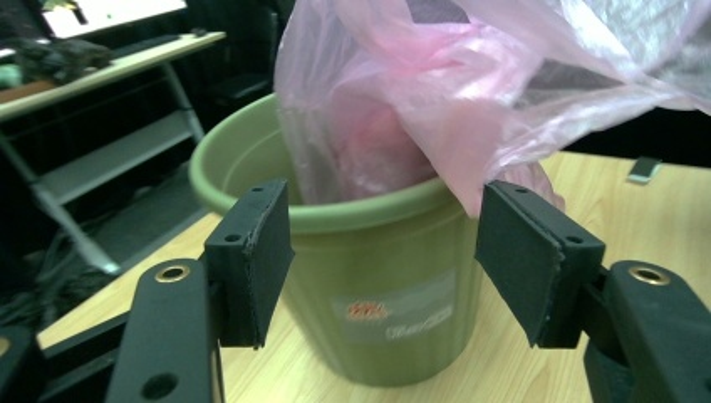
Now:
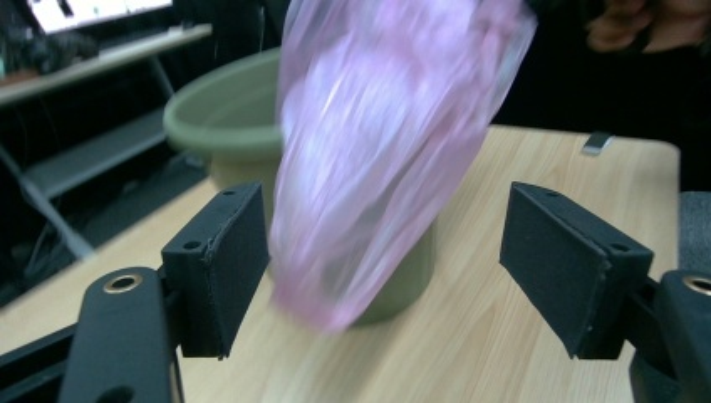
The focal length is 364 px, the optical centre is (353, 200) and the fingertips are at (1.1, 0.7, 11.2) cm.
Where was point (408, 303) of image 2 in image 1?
[452, 358]
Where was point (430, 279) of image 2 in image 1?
[472, 329]
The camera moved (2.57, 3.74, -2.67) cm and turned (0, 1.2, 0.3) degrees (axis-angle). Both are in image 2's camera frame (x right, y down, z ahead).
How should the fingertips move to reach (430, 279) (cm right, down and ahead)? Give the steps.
Match in image 1: (472, 329)
Lens distortion: small
With the camera's turn undone = (472, 329) rotated by (0, -1.2, -0.3) degrees = (464, 328)
Shift in y = 328 − 279 = 49 px
Pixels from centre = 328 − 200 = 128 px
Depth = (focal length × move down − pixels from centre × move ahead) ÷ shift = (364 × 3.74 − 128 × (-2.67)) ÷ 49 = (1361.36 − (-341.76)) ÷ 49 = 1703.12 ÷ 49 = 34.8 cm
Right of the camera = (x − centre x) × depth ÷ focal length = (430 − 353) × 34.8 ÷ 364 = 7.4 cm
Down from the camera = (y − centre y) × depth ÷ focal length = (279 − 200) × 34.8 ÷ 364 = 7.6 cm
From the fingertips = (right, down, depth) − fingertips = (7.4, 7.6, 34.8) − (1.1, 0.7, 11.2) = (6.3, 6.9, 23.6) cm
Is that point where the fingertips would close? no
